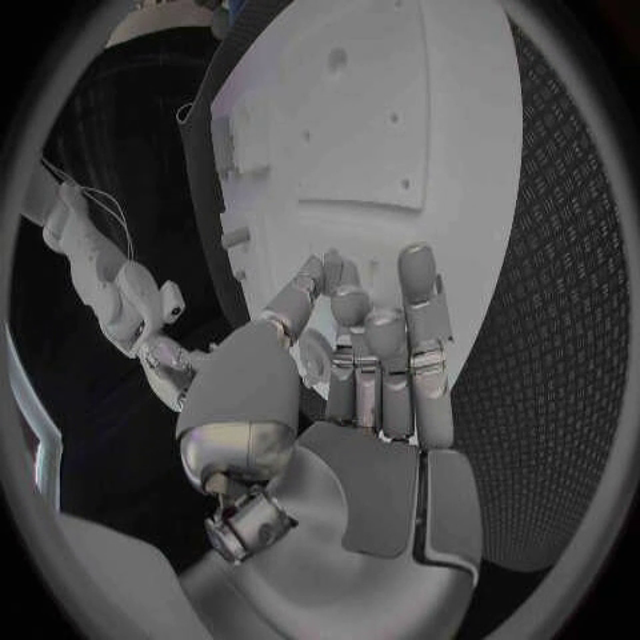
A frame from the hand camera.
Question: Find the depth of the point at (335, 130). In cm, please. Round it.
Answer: ~10 cm

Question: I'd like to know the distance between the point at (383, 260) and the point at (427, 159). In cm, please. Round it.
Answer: ~6 cm

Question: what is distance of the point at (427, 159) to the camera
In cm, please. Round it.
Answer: ~8 cm

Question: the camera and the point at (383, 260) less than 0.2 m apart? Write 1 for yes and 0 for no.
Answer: 1

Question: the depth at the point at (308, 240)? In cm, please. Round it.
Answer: ~16 cm

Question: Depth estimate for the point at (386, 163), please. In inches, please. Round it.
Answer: ~3 in

